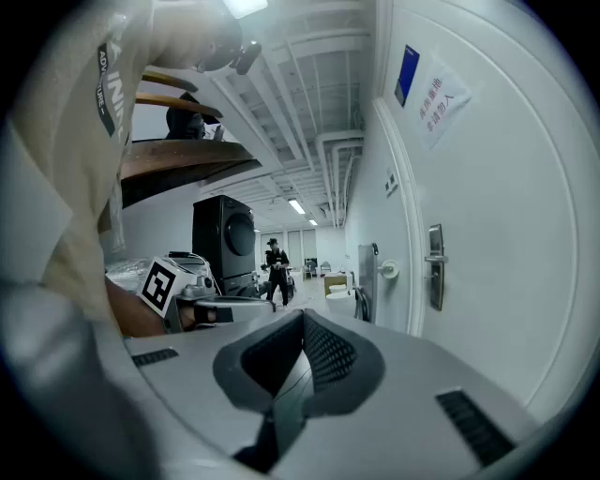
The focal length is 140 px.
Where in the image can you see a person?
(274, 267)

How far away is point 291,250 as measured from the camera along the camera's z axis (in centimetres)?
436.9

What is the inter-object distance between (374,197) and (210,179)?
2574 mm

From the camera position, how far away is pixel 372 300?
811 millimetres

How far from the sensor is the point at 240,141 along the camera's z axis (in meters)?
1.31

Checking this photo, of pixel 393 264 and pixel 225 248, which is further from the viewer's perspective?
pixel 225 248

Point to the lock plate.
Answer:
(436,267)

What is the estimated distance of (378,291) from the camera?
131.3 centimetres

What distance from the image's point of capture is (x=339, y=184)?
268.8 cm

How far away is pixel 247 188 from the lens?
2.84m

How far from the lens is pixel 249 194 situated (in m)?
3.06

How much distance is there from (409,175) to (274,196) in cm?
296.1

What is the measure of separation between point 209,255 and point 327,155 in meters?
1.82

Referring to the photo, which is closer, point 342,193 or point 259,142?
point 259,142

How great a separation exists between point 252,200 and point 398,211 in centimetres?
316.8

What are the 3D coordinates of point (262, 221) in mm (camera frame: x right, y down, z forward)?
(-1189, -557, 3962)

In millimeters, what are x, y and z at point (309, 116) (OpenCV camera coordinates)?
(71, -1393, 1289)

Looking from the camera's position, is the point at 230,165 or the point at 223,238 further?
the point at 230,165

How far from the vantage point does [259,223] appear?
3.98m
